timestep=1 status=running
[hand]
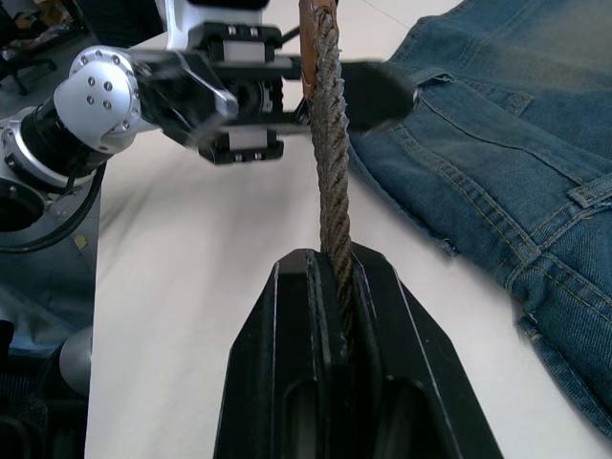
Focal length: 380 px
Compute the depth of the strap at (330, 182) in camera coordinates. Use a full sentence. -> The distance between the lens and the strap at (330, 182) is 3.1 inches.
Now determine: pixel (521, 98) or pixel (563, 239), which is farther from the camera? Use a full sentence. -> Between pixel (521, 98) and pixel (563, 239), the more distant from the lens is pixel (521, 98).
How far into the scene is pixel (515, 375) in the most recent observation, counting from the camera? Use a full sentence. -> Pixel (515, 375) in the most recent observation has a depth from the camera of 7.5 inches.
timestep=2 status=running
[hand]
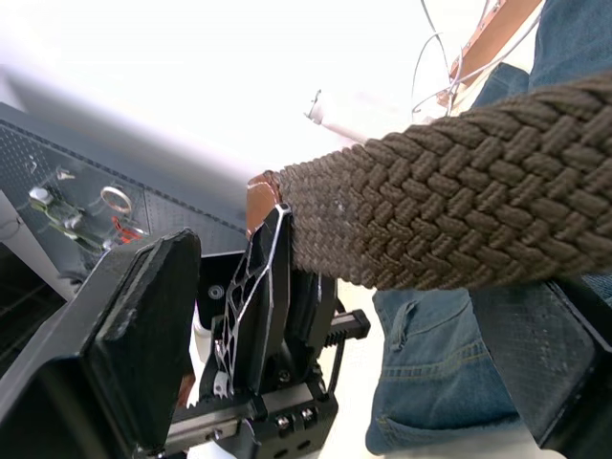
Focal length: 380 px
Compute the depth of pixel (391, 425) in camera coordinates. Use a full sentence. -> Along the camera's viewing axis, pixel (391, 425) is 12.0 inches out.
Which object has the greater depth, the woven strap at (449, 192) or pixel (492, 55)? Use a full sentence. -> Of the woven strap at (449, 192) and pixel (492, 55), the more distant from the viewpoint is pixel (492, 55).
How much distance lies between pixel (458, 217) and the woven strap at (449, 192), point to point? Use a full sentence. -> The distance from pixel (458, 217) to the woven strap at (449, 192) is 0.2 inches.
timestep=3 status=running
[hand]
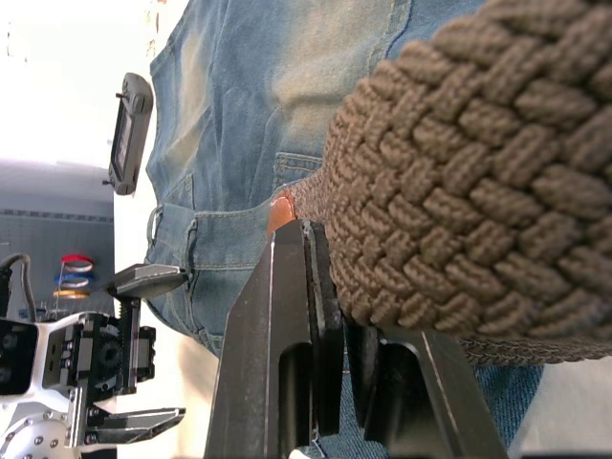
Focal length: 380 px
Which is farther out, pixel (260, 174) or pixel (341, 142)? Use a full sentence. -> Of pixel (260, 174) and pixel (341, 142), the camera is farther from pixel (260, 174).
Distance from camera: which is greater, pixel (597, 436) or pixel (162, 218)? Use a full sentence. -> Of pixel (597, 436) and pixel (162, 218), the more remote from the camera is pixel (162, 218).
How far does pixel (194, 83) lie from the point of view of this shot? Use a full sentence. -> Seen from the camera, pixel (194, 83) lies at a depth of 15.7 inches.
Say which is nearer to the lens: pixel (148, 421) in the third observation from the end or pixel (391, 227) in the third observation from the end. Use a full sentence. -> Of pixel (148, 421) in the third observation from the end and pixel (391, 227) in the third observation from the end, nearest the camera position is pixel (148, 421) in the third observation from the end.
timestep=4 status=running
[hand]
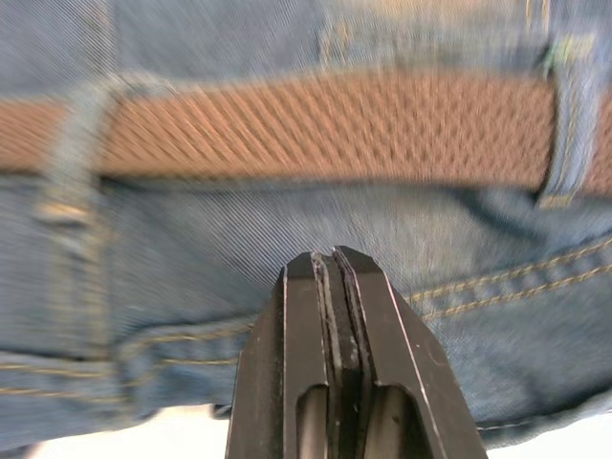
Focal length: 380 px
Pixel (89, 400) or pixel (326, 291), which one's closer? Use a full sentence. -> Looking at pixel (326, 291) and pixel (89, 400), the camera sits closer to pixel (326, 291).
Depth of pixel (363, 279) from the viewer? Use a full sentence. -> Relative to the camera, pixel (363, 279) sits at a depth of 2.9 inches.
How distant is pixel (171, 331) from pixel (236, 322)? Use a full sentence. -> The 3D distance between pixel (236, 322) and pixel (171, 331) comes to 0.8 inches.
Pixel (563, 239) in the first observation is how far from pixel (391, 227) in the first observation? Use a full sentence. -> The Euclidean distance from pixel (391, 227) in the first observation to pixel (563, 239) in the first observation measures 4.1 inches.
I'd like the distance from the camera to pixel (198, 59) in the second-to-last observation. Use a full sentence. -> From where the picture was taken, pixel (198, 59) in the second-to-last observation is about 15.4 inches away.
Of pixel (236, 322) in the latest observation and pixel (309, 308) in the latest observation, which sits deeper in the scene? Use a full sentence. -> Of the two, pixel (236, 322) in the latest observation and pixel (309, 308) in the latest observation, the farther is pixel (236, 322) in the latest observation.
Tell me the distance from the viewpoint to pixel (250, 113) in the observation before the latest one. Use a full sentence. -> In camera coordinates, pixel (250, 113) in the observation before the latest one has a depth of 11.1 inches.
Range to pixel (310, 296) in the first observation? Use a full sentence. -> The distance from the camera to pixel (310, 296) in the first observation is 2.7 inches.
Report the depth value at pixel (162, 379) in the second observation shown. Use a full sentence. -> Measured from the camera, pixel (162, 379) in the second observation shown is 2.8 inches away.
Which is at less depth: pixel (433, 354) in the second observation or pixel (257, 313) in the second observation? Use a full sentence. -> Between pixel (433, 354) in the second observation and pixel (257, 313) in the second observation, the lens is nearest to pixel (257, 313) in the second observation.
